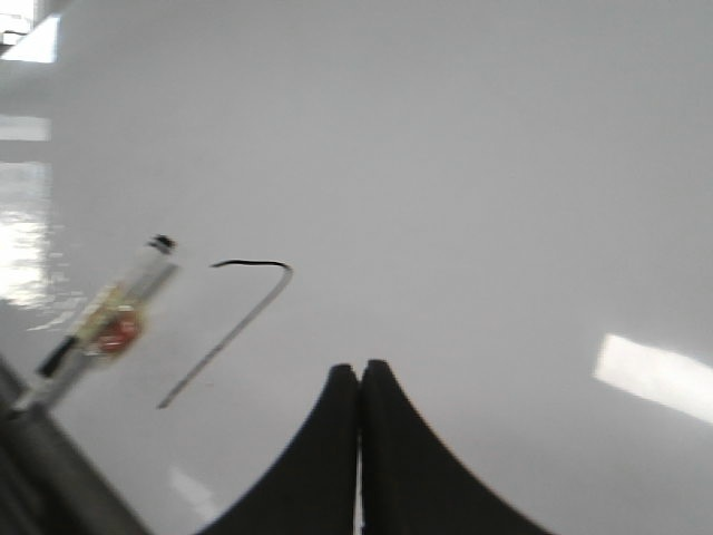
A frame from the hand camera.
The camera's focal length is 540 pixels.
whats closer to the camera the point at 269,217 or the point at 193,163
Use a full sentence.
Answer: Weighing the point at 269,217 against the point at 193,163 for camera distance, the nearer is the point at 269,217.
whats closer to the camera the point at 167,229 or the point at 368,220
Use a full sentence.
Answer: Weighing the point at 167,229 against the point at 368,220 for camera distance, the nearer is the point at 368,220.
whats closer to the camera the point at 320,404 or the point at 478,182
Use a full sentence.
Answer: Weighing the point at 320,404 against the point at 478,182 for camera distance, the nearer is the point at 320,404.
What's the depth of the point at 308,148 in this frame? Use a full sentence.
Answer: In camera coordinates, the point at 308,148 has a depth of 40.8 centimeters.
How far apart, point to point, are the point at 320,404 and the point at 269,217? Use a full sentence.
Answer: A straight line from the point at 320,404 to the point at 269,217 would be 30.0 centimeters long.
